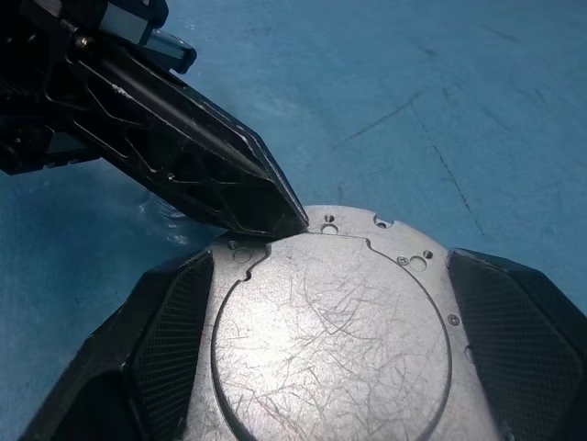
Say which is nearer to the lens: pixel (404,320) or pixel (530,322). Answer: Pixel (530,322).
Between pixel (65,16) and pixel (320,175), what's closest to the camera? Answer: Pixel (65,16).
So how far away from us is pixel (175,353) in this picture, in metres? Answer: 0.074m.
